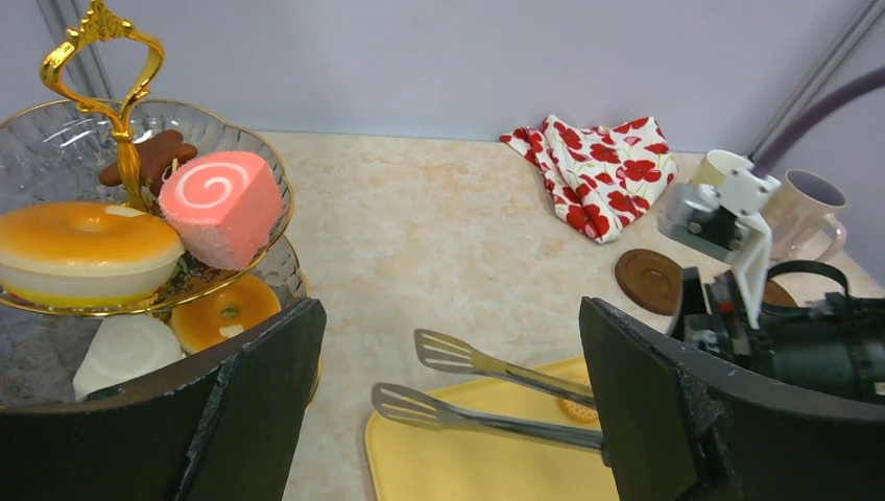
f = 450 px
(1) To approach the white sweet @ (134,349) from its side facing away from the gripper, should you come in from the right or left, in the camera's view?
Solution: Left
(2) If a hand at the photo's centre reaches for the white sweet, does it go right or left?
Solution: Left
(3) If a printer prints this photo starting from its top edge, which of the pink roll or the white sweet gets printed first?
Solution: The pink roll
